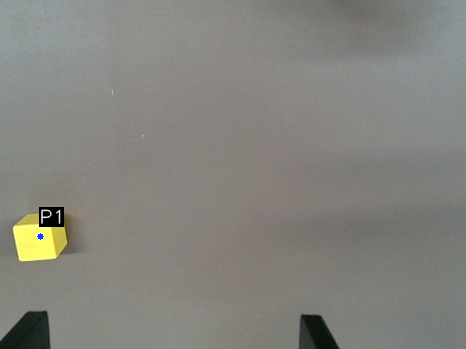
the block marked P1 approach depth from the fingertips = 37.1cm.
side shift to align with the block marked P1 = 19.6cm left.
